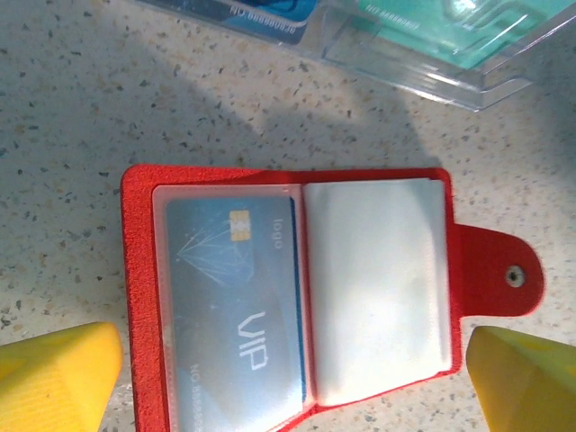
Which one is farther, camera-wise: pixel (403, 197) or the blue credit card at pixel (229, 298)?
[a] pixel (403, 197)
[b] the blue credit card at pixel (229, 298)
a
what's the gap in depth from pixel (152, 204) to pixel (268, 311)
[a] 1.2 cm
[b] 2.6 cm
b
Is pixel (29, 29) in excess of 5.4 cm from the lens?
[a] Yes
[b] No
a
Looking at this photo, what's the depth of pixel (240, 395)?
[a] 6.6 cm
[b] 12.5 cm
b
Say how far pixel (361, 362) is from the blue credit card at pixel (229, 298).
[a] 11.4 cm
[b] 7.1 cm
b
Camera distance of pixel (361, 362)?
[a] 8.6 cm
[b] 15.4 cm
[c] 4.8 cm
b
Say how far pixel (152, 204) is from pixel (268, 311).
[a] 3.2 cm
[b] 5.9 cm
[c] 20.2 cm
[d] 10.9 cm
b
